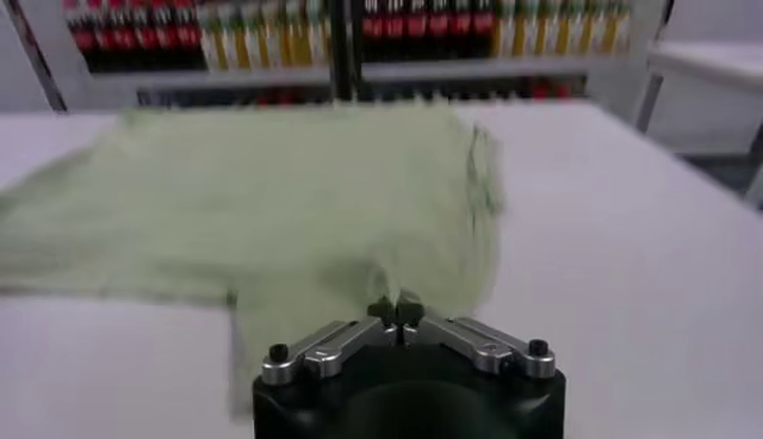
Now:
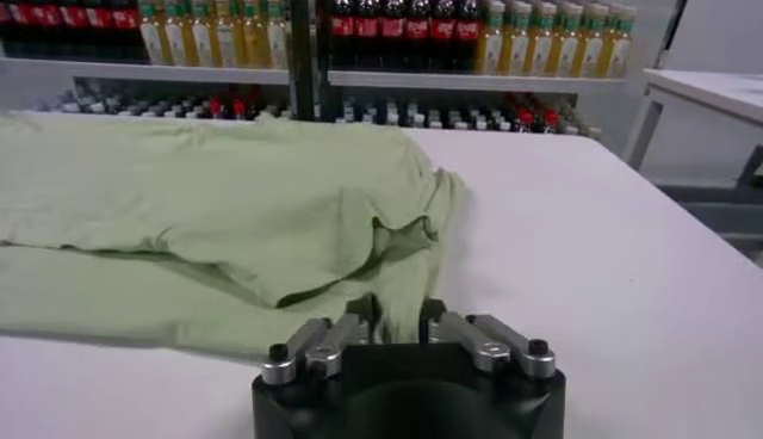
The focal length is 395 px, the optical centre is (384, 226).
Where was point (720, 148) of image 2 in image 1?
[731, 113]
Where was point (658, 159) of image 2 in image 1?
[670, 128]
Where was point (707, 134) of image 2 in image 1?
[717, 100]
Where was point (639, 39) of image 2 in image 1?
[640, 16]
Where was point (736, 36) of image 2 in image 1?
[740, 3]
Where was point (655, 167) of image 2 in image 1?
[667, 136]
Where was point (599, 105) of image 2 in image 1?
[606, 79]
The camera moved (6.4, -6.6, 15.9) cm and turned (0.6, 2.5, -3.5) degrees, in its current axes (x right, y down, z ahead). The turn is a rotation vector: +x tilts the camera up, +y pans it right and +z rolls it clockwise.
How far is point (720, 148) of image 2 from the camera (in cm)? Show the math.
Match in image 1: (731, 113)
Lens distortion: small
Without the rotation = (731, 113) rotated by (-0.6, -2.5, 3.5) degrees = (707, 141)
Shift in x = 707 - 720 = -13 px
Pixels from centre = 707 - 384 = 323 px
Depth = (focal length * move right - pixels from centre * move ahead) / shift = (395 * 6.4 - 323 * 15.9) / (-13) = (2528 - 5135.7) / (-13) = -2607.7 / (-13) = 200.6 cm
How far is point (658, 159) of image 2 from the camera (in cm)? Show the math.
Match in image 1: (670, 128)
Lens distortion: small
Without the rotation = (670, 128) rotated by (-0.6, -2.5, 3.5) degrees = (649, 152)
Shift in x = 649 - 658 = -9 px, too small to triangulate
Depth ~ 205.2 cm
